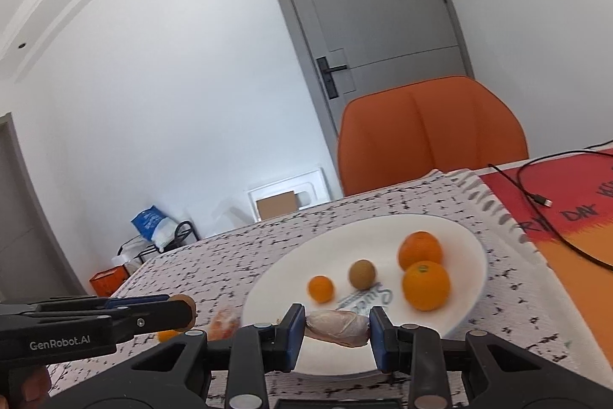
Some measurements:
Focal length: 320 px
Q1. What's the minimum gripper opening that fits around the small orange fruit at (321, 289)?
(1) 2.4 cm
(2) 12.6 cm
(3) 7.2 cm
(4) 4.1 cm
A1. (1)

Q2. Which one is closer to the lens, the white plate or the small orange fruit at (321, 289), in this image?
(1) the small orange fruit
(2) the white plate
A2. (1)

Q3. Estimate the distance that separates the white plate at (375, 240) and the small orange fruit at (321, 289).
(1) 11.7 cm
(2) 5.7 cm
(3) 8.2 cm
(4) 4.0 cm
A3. (3)

